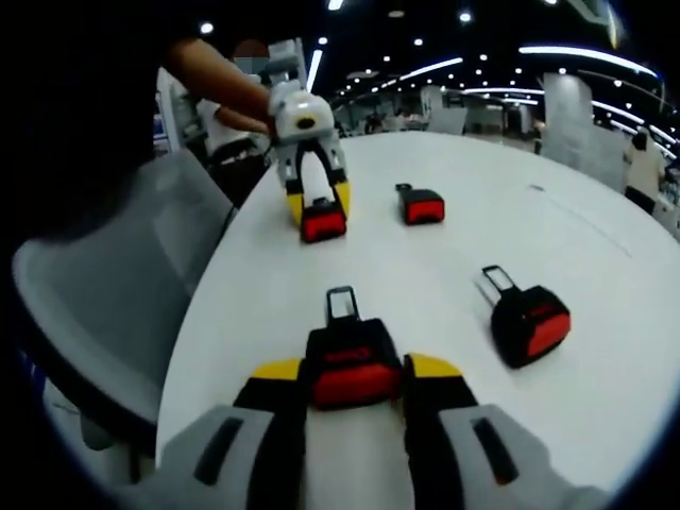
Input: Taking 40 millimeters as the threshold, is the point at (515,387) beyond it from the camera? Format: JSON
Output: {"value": true}
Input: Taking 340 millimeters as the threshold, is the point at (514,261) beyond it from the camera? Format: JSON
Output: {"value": false}
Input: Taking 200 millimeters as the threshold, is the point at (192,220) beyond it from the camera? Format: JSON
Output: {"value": true}
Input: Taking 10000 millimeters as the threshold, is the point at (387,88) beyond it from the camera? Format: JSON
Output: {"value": false}
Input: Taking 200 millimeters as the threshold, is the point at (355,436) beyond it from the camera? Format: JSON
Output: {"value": false}
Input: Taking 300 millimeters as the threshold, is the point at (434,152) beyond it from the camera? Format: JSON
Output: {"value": true}
